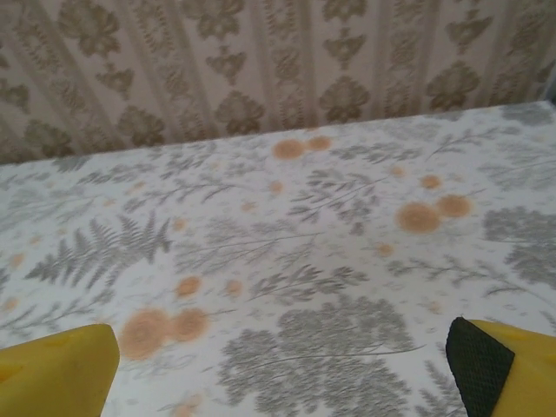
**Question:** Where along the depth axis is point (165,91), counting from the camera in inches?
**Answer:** 17.0

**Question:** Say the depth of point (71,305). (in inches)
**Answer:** 12.9

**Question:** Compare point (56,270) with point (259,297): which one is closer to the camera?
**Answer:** point (259,297)

